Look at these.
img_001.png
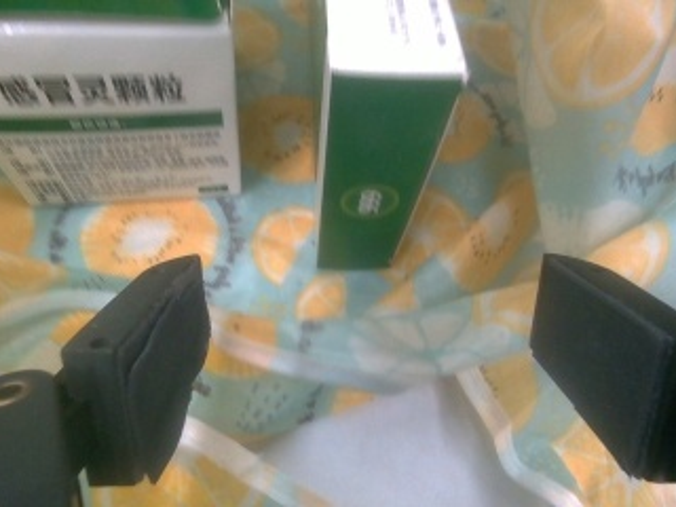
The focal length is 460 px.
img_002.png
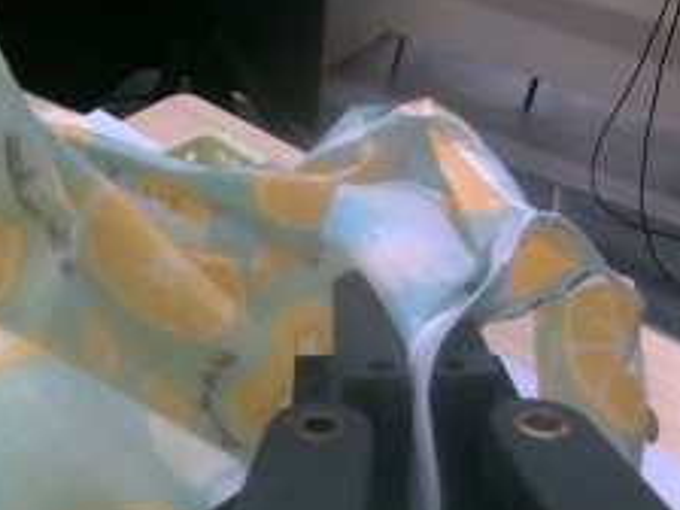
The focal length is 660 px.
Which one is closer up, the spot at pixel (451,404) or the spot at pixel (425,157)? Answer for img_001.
The spot at pixel (425,157)

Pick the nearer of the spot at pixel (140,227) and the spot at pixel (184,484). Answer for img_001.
The spot at pixel (184,484)

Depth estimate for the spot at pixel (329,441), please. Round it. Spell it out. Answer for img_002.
Seven centimetres

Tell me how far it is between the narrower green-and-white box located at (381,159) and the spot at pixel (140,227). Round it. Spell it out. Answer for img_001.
Ten centimetres

